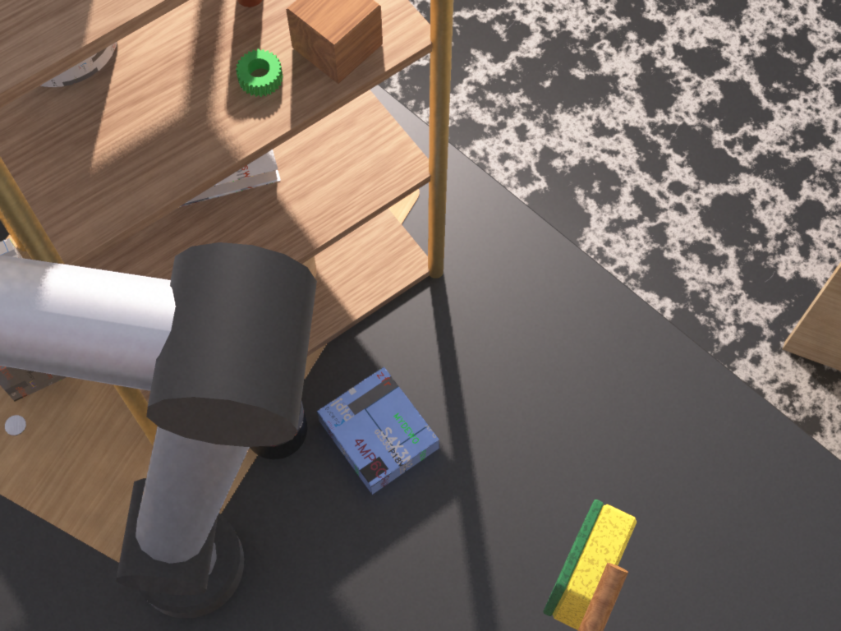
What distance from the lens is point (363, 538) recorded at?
1152 mm

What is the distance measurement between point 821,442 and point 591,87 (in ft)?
2.48

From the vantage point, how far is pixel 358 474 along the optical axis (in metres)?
1.17

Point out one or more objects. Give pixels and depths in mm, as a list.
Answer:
- cube [335,33]: 847 mm
- box [378,430]: 1163 mm

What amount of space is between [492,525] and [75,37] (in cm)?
64.1

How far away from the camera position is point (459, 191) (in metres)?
1.29

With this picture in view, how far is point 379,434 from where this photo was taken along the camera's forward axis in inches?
45.73

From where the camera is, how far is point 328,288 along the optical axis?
1.24m

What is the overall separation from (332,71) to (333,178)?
0.664 ft

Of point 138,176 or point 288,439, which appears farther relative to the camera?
point 138,176

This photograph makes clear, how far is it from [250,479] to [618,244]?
115.8cm

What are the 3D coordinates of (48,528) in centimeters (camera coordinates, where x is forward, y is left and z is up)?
(115.6, 34.0, -19.5)

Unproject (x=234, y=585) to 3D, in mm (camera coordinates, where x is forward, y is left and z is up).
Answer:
(1115, 164, -238)

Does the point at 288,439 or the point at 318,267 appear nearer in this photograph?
the point at 288,439

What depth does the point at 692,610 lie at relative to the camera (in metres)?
1.13

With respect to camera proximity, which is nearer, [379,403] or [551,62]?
[379,403]

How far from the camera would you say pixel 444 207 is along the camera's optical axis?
3.694ft

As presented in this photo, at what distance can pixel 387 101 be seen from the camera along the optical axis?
4.388 ft
